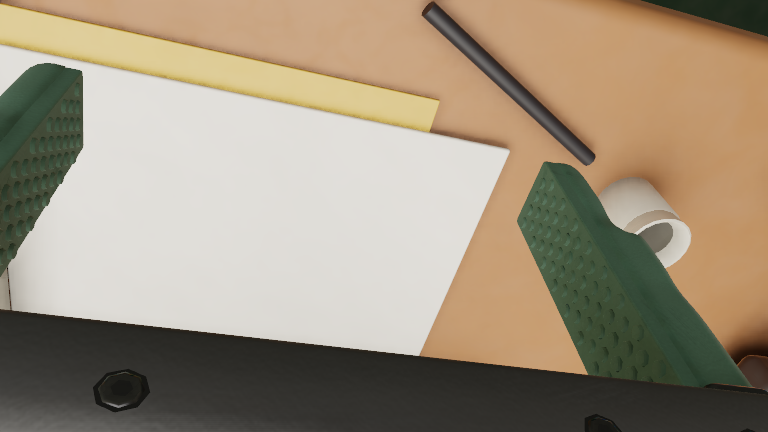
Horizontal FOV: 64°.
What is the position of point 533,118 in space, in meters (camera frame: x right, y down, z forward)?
(0.111, -0.072, 0.452)

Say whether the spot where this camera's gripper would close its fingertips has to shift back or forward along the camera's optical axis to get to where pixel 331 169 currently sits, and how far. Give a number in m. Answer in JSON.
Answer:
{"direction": "forward", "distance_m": 0.308}

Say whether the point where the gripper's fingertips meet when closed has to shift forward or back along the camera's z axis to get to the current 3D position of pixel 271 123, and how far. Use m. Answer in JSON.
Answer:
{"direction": "forward", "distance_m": 0.281}

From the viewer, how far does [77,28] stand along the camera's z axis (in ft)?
1.26

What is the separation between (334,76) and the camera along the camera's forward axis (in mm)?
423

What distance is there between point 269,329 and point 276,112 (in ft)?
0.71

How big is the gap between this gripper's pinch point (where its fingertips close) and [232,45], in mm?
286

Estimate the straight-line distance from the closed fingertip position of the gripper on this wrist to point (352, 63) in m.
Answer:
0.28

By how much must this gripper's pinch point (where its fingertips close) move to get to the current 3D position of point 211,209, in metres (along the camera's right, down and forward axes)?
(-0.118, 0.010, 0.318)

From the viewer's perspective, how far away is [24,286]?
495 mm

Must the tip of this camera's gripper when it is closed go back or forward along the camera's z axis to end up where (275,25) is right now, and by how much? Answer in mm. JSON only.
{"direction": "forward", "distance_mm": 250}

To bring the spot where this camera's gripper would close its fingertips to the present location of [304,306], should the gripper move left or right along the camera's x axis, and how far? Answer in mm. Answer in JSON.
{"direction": "left", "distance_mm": 55}

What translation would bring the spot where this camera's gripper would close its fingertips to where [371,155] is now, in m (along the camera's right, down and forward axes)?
(0.005, -0.030, 0.304)

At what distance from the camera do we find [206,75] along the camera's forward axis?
0.41 metres

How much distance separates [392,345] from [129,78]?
328 millimetres

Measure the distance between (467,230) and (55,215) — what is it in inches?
12.60

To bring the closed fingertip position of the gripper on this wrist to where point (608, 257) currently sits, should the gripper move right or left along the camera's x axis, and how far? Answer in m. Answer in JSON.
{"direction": "right", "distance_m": 0.061}

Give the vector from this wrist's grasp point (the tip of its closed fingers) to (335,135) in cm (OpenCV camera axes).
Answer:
(-2.0, -4.3, 29.1)

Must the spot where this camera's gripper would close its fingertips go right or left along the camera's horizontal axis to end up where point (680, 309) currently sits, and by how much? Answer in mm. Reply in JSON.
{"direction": "right", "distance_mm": 71}

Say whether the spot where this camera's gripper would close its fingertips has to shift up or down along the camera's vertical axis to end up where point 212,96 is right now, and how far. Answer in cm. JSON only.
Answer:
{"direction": "up", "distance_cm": 6.6}
